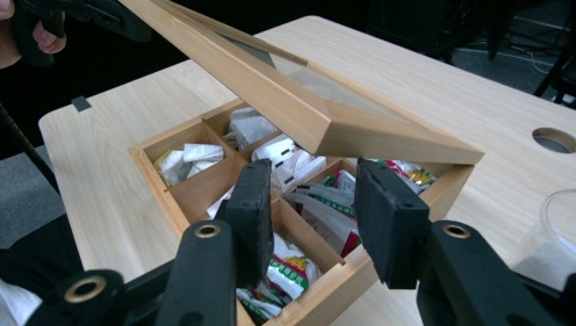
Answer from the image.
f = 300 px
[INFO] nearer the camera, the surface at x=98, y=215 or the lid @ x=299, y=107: the lid @ x=299, y=107
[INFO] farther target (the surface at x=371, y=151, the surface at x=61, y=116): the surface at x=61, y=116
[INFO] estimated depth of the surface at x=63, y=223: 39.2 cm
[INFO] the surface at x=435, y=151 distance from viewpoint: 17.4 cm
